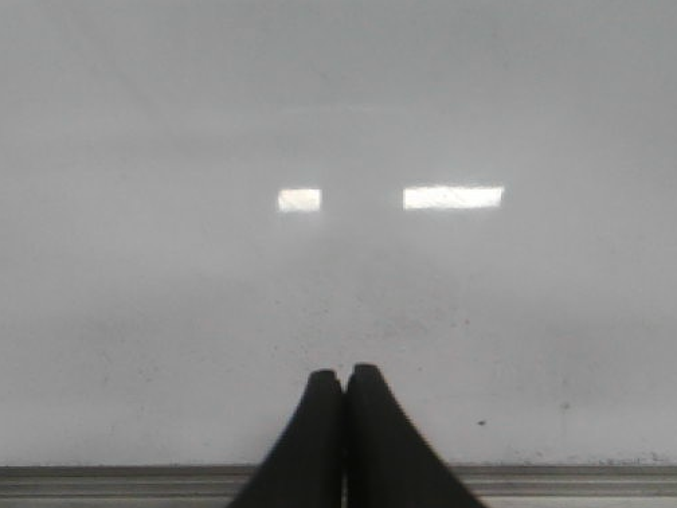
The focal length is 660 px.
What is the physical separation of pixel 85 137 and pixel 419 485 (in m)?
0.146

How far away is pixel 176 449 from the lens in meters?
0.187

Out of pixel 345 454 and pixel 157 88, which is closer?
pixel 345 454

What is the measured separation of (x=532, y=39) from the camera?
174 mm

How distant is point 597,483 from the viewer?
0.179 metres

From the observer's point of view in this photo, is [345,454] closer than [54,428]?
Yes

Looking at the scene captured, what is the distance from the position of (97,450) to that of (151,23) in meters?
0.119

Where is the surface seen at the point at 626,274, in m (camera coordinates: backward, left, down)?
(-0.179, -0.079, 0.006)

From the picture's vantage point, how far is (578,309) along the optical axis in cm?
18.1

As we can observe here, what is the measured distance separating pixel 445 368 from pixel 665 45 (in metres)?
0.104

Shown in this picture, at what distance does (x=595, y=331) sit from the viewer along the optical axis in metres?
0.181

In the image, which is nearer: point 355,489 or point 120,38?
point 355,489

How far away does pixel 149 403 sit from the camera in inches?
7.49

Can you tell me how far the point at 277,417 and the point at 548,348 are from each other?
0.257 ft

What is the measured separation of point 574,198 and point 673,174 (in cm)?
2.7

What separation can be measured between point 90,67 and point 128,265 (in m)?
0.055

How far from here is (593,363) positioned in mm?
182

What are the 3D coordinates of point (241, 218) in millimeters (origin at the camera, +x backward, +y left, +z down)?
(-184, 27, -10)

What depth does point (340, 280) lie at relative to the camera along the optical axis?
0.184m

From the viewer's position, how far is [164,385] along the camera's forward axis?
19.0 centimetres

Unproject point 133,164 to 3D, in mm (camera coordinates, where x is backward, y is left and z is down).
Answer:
(-184, 57, -25)
